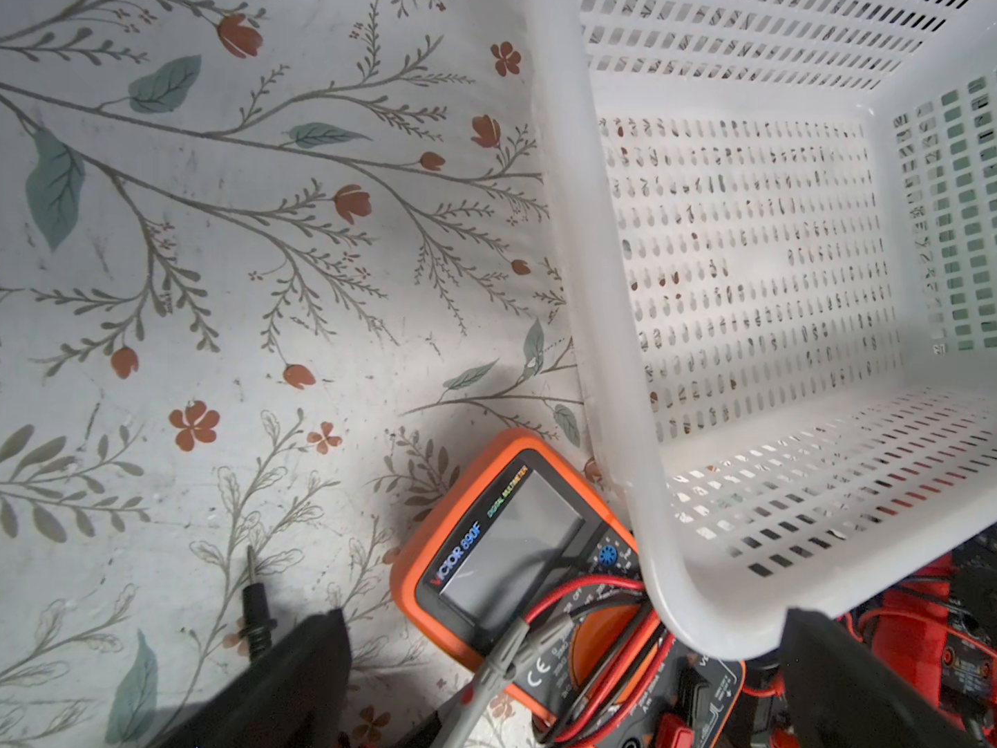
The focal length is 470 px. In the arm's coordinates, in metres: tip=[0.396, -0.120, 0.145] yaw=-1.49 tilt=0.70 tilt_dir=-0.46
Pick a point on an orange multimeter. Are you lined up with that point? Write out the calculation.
Orange multimeter: pixel (520, 569)
Going straight down, the gripper lands at: (465, 543)
Gap right in the image ~ 0.022 m
Gap up in the image ~ -0.012 m
Image right, in the arm's axes = (cos(yaw), sin(yaw)) = (cos(-1.49), sin(-1.49)) = (0.081, -0.997)
Image up, in the arm's axes = (-sin(yaw), cos(yaw)) = (0.997, 0.081)
Move = gap right * image right + gap up * image up = 0.022 * (0.081, -0.997) + (-0.012) * (0.997, 0.081) = (-0.010, -0.023) m
Target = tip + move = (0.396, -0.120) + (-0.010, -0.023) = (0.386, -0.143) m
Length of the move = sqrt((-0.010)**2 + (-0.023)**2) = 0.025 m
Lined up (within 0.02 m)? 0.025 >= 0.02, so no
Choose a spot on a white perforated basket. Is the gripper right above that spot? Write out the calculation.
White perforated basket: pixel (792, 281)
Going straight down, the gripper lands at: (465, 543)
Gap right in the image ~ 0.217 m
Gap up in the image ~ 0.130 m
Image right, in the arm's axes = (cos(yaw), sin(yaw)) = (cos(-1.49), sin(-1.49)) = (0.081, -0.997)
Image up, in the arm's axes = (-sin(yaw), cos(yaw)) = (0.997, 0.081)
Move = gap right * image right + gap up * image up = 0.217 * (0.081, -0.997) + 0.130 * (0.997, 0.081) = (0.147, -0.206) m
Target = tip + move = (0.396, -0.120) + (0.147, -0.206) = (0.543, -0.326) m
Length of the move = sqrt(0.147**2 + (-0.206)**2) = 0.253 m
Lined up (within 0.02 m)? 0.253 >= 0.02, so no
